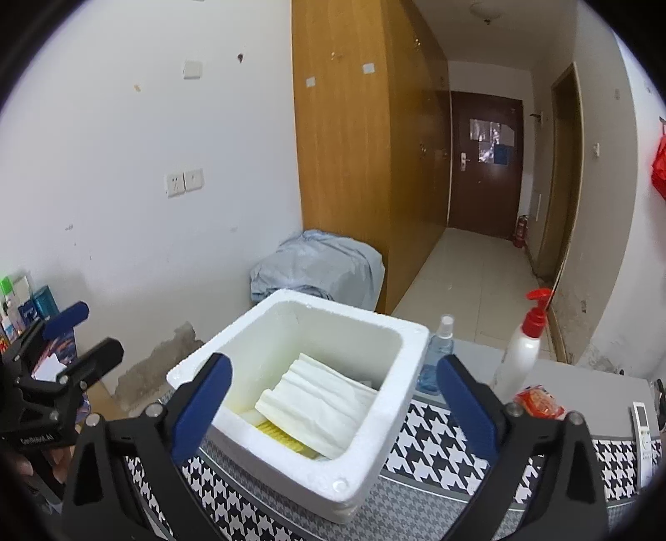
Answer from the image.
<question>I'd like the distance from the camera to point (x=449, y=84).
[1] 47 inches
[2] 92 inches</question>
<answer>2</answer>
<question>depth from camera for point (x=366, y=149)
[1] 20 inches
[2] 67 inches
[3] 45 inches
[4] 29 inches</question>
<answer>3</answer>
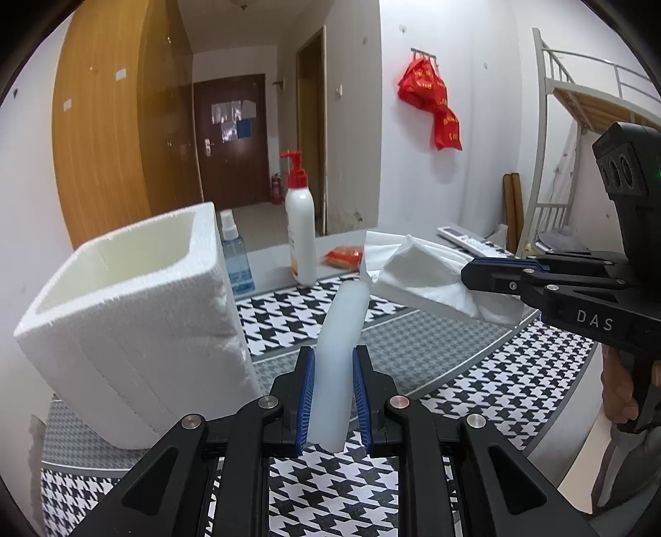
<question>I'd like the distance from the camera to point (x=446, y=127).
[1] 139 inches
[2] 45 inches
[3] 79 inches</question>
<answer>2</answer>
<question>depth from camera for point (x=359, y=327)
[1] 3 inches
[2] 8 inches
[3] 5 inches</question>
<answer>3</answer>
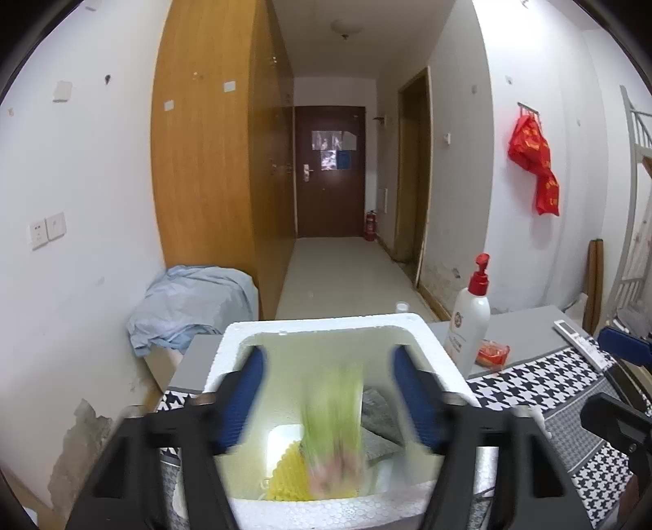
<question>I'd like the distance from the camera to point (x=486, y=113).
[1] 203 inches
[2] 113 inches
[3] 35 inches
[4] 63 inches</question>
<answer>3</answer>
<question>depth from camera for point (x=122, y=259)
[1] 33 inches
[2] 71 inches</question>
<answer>1</answer>
